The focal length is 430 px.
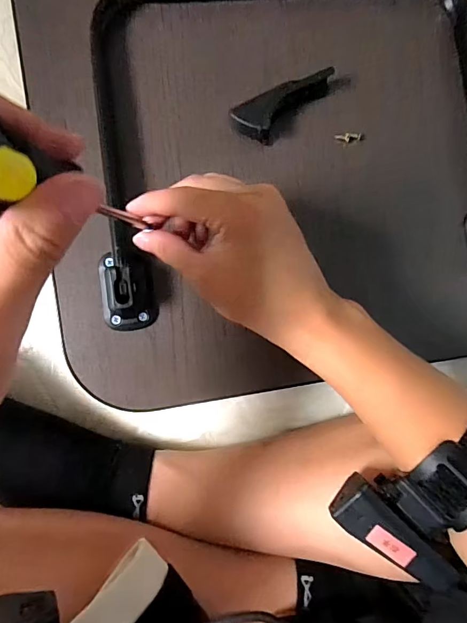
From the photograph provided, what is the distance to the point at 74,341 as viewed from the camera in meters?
0.321

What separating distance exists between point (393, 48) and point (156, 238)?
0.265 metres

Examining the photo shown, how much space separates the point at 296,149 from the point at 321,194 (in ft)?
0.136

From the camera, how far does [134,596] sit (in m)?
0.237

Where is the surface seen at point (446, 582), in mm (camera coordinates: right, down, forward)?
(116, 147, 231)

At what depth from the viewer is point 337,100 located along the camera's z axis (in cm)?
35.0

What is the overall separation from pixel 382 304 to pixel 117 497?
26.3 cm

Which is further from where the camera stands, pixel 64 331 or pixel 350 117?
pixel 350 117

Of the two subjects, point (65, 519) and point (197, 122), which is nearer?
point (65, 519)

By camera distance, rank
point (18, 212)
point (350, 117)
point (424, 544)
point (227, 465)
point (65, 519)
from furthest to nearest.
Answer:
point (350, 117)
point (227, 465)
point (65, 519)
point (424, 544)
point (18, 212)

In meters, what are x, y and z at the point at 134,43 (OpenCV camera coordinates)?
(-0.077, -0.210, 0.333)

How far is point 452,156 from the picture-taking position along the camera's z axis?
354mm

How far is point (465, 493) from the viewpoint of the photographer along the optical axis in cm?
20.9

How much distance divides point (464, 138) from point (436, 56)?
0.237 feet

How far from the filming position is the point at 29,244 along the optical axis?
0.128m

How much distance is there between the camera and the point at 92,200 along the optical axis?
0.447 ft

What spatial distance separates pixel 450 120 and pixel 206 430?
0.328 metres

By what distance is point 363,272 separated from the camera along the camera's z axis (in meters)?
0.368

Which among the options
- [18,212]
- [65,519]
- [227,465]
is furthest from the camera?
[227,465]

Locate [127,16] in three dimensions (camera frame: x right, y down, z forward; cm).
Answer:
(-8.2, -22.9, 33.1)

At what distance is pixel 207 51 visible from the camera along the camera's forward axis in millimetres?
342

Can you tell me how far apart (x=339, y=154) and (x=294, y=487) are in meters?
0.262

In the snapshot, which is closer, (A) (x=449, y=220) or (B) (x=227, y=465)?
(B) (x=227, y=465)
